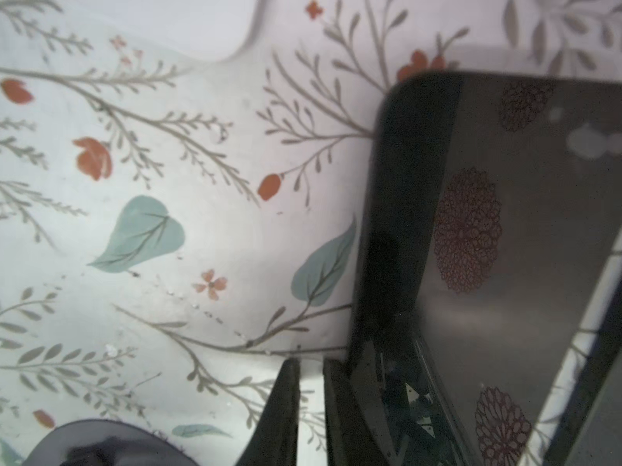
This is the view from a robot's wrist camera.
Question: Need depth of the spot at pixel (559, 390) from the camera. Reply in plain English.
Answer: The camera is separated from the spot at pixel (559, 390) by 101mm.

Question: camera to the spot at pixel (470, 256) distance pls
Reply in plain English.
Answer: The distance between the lens and the spot at pixel (470, 256) is 79mm.

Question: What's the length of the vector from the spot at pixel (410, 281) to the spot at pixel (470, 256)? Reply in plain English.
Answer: A string stretched from the spot at pixel (410, 281) to the spot at pixel (470, 256) would measure 19mm.

